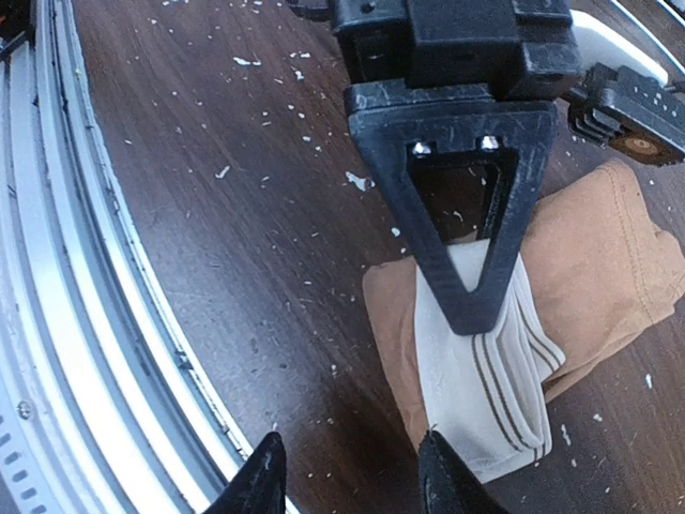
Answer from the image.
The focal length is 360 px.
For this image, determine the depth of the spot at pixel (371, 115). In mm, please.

101 mm

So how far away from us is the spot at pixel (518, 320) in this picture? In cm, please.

12.1 cm

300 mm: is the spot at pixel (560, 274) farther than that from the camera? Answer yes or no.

no

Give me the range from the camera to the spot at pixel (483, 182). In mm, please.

168 mm

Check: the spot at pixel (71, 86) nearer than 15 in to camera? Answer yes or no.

yes

